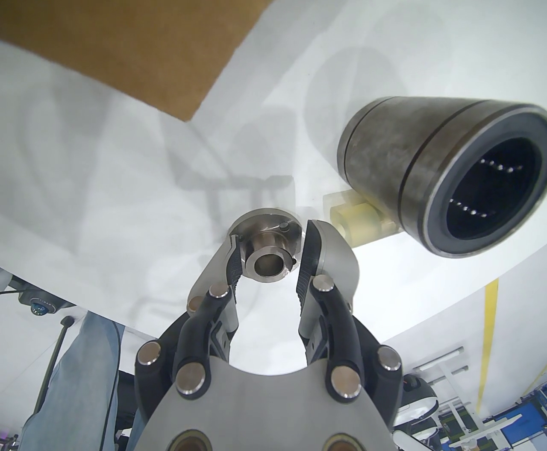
Quick one: depth of point [42, 321]?
86.9 centimeters

Depth-wise, point [372, 138] or point [66, 242]: which comes first?
Point [372, 138]

Depth estimate for point [373, 303], please.
20.6 centimeters

